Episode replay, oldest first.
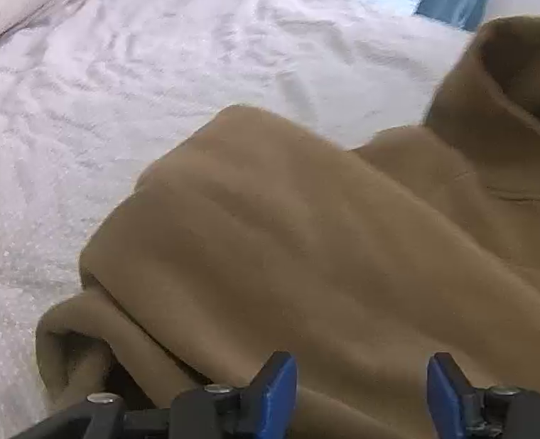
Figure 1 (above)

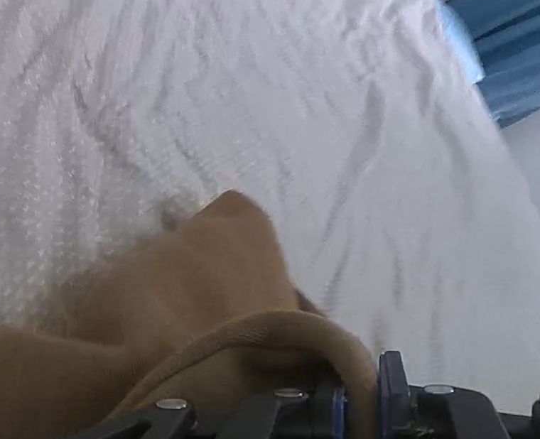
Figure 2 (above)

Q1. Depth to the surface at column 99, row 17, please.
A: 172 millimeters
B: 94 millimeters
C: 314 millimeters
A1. C

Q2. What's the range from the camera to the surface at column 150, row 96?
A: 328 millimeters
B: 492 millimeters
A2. A

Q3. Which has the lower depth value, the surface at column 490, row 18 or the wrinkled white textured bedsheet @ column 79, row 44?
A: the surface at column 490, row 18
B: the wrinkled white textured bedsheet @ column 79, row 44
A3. B

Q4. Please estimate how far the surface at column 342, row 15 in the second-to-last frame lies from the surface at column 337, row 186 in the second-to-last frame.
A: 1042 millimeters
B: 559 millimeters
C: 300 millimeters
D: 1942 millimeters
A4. B

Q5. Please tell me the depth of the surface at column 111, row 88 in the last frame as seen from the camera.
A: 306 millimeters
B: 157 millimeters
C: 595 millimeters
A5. A

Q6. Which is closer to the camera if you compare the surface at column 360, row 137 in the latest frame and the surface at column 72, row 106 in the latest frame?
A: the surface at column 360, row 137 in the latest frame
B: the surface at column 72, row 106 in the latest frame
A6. B

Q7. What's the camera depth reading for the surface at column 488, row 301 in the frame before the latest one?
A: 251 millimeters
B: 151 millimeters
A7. A

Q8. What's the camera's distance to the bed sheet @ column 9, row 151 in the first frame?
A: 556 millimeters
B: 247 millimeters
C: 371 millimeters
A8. C

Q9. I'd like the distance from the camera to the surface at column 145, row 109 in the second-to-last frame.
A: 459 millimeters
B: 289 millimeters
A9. A

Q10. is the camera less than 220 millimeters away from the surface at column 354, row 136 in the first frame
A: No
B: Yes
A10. A

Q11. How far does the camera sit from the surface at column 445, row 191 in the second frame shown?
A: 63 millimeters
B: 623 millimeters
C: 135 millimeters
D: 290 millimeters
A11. B

